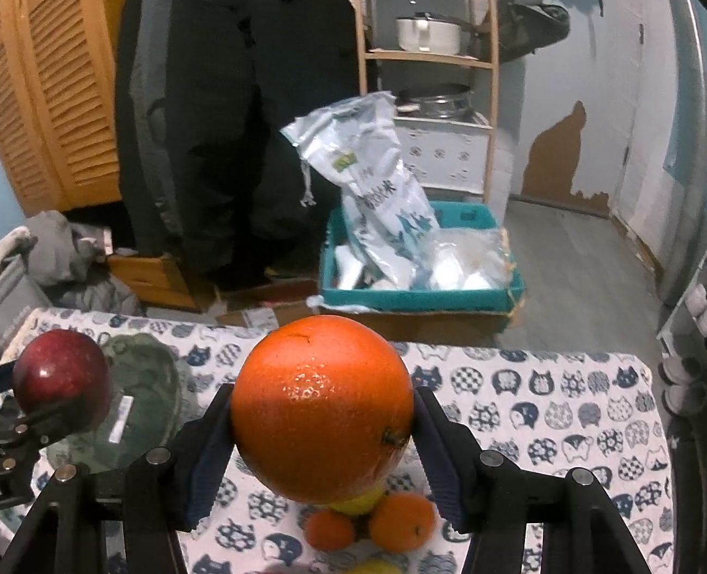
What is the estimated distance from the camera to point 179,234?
0.660m

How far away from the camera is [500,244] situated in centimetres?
48.9

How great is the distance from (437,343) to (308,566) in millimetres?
451

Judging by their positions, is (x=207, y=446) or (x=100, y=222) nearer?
(x=207, y=446)

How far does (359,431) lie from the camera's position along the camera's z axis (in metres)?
0.086

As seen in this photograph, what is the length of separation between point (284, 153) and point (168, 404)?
46.7cm

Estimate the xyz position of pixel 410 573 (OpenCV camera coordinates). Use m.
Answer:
(0.063, 0.272, 0.229)

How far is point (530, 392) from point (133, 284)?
43.89 inches

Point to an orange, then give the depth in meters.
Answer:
[322,413], 0.085 meters

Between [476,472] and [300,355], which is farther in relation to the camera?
[300,355]

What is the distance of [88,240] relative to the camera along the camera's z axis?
76.8 cm

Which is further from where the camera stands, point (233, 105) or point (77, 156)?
point (77, 156)

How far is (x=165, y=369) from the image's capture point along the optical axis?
0.399 m

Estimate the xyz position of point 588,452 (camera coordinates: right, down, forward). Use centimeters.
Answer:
(29.6, 19.3, 29.6)

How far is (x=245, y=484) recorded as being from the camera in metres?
0.289

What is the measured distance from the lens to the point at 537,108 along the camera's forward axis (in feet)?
3.932

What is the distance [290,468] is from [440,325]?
519 millimetres

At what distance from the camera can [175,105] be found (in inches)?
18.12
